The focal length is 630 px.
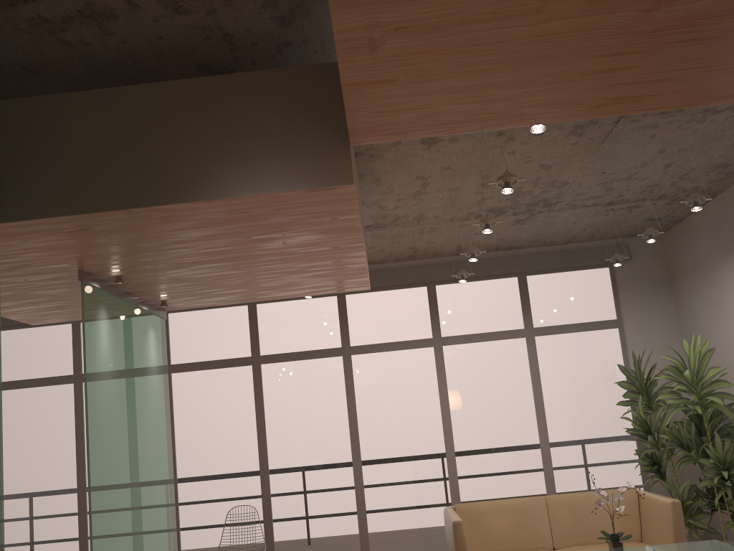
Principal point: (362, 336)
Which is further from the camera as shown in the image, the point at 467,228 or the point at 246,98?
the point at 467,228

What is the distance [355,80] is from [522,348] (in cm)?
518

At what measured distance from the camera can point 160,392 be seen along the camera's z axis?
15.1 feet

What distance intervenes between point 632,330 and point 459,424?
2.17m

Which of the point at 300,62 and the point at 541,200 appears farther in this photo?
the point at 541,200

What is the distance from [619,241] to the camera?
7.10 m

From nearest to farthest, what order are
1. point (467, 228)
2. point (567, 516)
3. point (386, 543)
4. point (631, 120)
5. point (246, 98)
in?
point (246, 98) < point (631, 120) < point (567, 516) < point (467, 228) < point (386, 543)

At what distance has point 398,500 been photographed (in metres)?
6.82

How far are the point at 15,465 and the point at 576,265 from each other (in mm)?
6641

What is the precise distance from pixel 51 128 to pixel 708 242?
5.81 meters

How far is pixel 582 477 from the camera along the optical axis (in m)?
6.76

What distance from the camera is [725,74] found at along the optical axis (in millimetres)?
2436

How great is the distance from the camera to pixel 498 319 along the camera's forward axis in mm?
7035

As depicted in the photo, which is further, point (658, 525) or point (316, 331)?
point (316, 331)

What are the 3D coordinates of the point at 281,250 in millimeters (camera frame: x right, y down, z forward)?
(-458, -491, 3575)

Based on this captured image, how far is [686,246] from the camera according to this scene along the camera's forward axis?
660cm

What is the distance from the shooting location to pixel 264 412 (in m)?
7.01

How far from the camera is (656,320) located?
696 cm

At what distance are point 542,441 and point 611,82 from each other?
4.99 metres

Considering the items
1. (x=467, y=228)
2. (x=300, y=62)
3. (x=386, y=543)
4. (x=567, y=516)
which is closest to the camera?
(x=300, y=62)

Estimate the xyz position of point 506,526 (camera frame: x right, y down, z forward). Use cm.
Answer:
(125, 165, 551)

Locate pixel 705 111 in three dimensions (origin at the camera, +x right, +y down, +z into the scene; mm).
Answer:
(2236, -1466, 4118)

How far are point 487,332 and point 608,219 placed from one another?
1.70m
